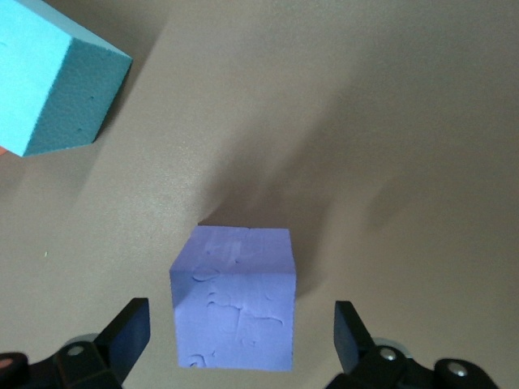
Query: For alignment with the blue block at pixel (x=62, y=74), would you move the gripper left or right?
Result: Left
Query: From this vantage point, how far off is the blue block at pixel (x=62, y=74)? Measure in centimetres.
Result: 13.5 centimetres
